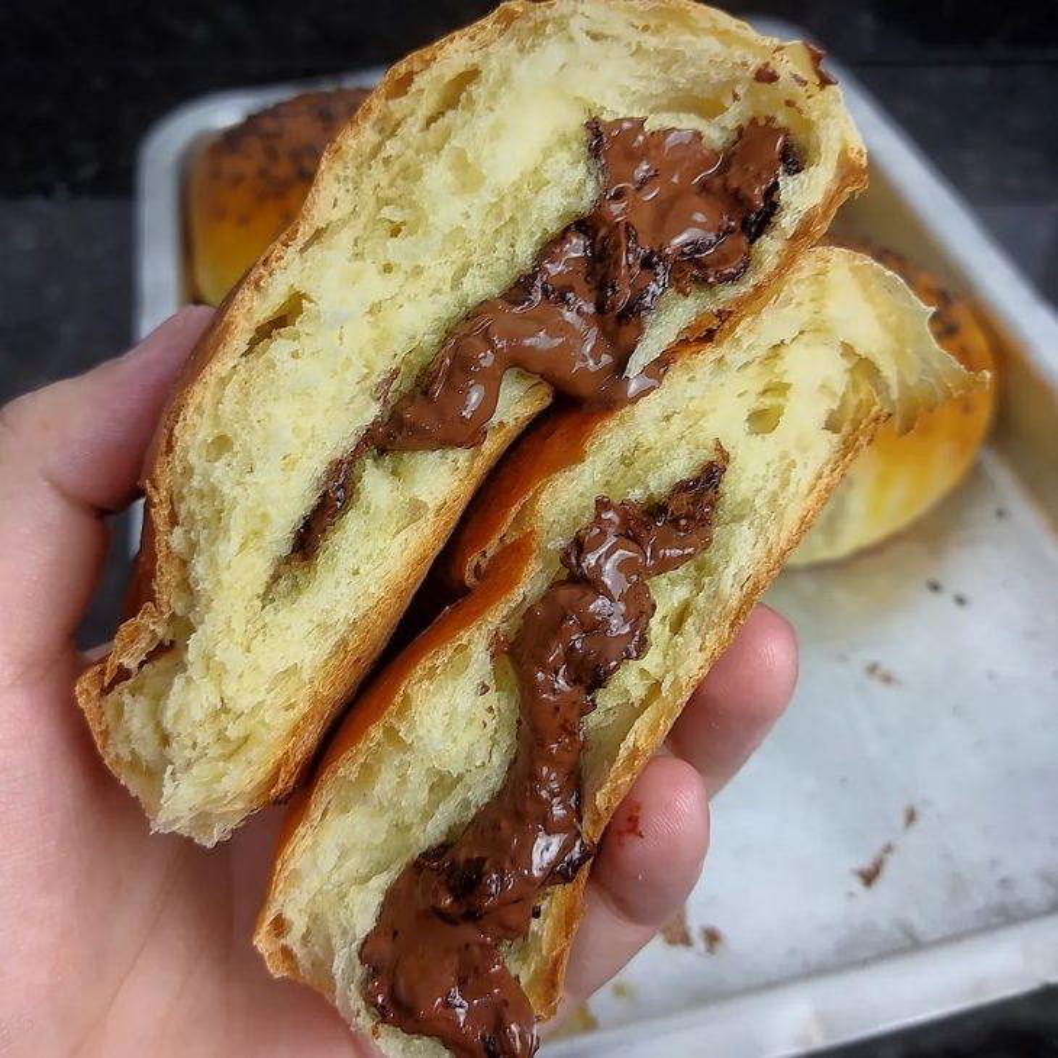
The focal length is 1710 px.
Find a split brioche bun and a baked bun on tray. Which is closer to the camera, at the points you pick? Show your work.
Split brioche bun: pixel (510, 557), depth ≈ 21.0 cm
Baked bun on tray: pixel (915, 451), depth ≈ 30.9 cm
Depths: 21.0 < 30.9
Closer to the camera: split brioche bun
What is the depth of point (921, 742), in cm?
29.9
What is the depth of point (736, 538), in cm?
21.6
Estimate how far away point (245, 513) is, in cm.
19.9
